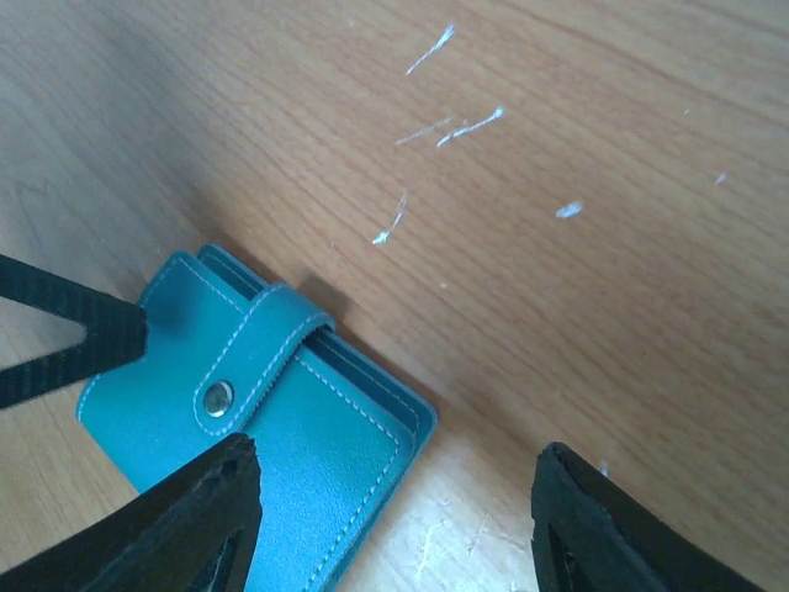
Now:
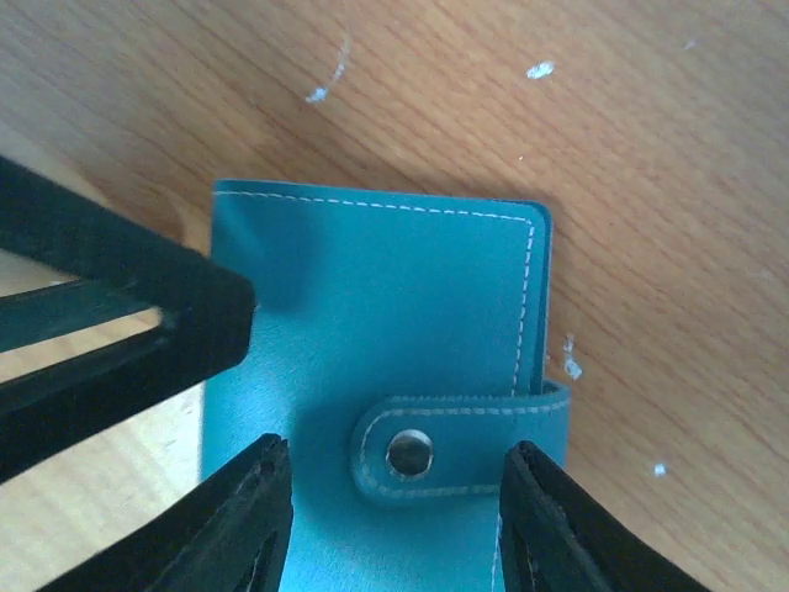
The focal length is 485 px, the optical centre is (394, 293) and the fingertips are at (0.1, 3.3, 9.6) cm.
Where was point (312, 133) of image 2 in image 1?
[376, 269]
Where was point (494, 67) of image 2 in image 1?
[526, 209]
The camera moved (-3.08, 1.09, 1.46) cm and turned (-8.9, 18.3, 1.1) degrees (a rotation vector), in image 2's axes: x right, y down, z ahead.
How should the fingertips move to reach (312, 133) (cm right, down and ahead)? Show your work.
Same point in image 1: (376, 269)
Lens distortion: small
With the camera's turn undone = (376, 269) rotated by (8.9, -18.3, -1.1) degrees = (210, 189)
Parallax in x = 210 − 312 = -102 px
Pixels from centre = 210 − 394 = -184 px
Depth = (focal length × move right − pixels from centre × move ahead) / parallax = (485 × (-3.08) − (-184) × 1.46) / (-102) = (-1493.8 − (-268.64)) / (-102) = -1225.16 / (-102) = 12.0 cm
Right of the camera = (x − centre x) × depth / focal length = (312 − 394) × 12.0 / 485 = -2.0 cm
Down from the camera = (y − centre y) × depth / focal length = (133 − 293) × 12.0 / 485 = -4.0 cm
From the fingertips = (right, down, depth) − fingertips = (-2.0, -4.0, 12.0) − (0.1, 3.3, 9.6) = (-2.1, -7.3, 2.4) cm
Is that point where the fingertips would close? no
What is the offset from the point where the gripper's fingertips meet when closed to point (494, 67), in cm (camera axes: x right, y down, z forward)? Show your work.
Same point in image 1: (526, 209)
Lens distortion: small
With the camera's turn undone = (526, 209) rotated by (8.9, -18.3, -1.1) degrees = (367, 131)
Parallax in x = 367 − 494 = -127 px
Pixels from centre = 367 − 394 = -27 px
Depth = (focal length × move right − pixels from centre × move ahead) / parallax = (485 × (-3.08) − (-27) × 1.46) / (-127) = (-1493.8 − (-39.42)) / (-127) = -1454.38 / (-127) = 11.5 cm
Right of the camera = (x − centre x) × depth / focal length = (494 − 394) × 11.5 / 485 = 2.4 cm
Down from the camera = (y − centre y) × depth / focal length = (67 − 293) × 11.5 / 485 = -5.4 cm
From the fingertips = (right, down, depth) − fingertips = (2.4, -5.4, 11.5) − (0.1, 3.3, 9.6) = (2.3, -8.7, 1.9) cm
Is that point where the fingertips would close? no
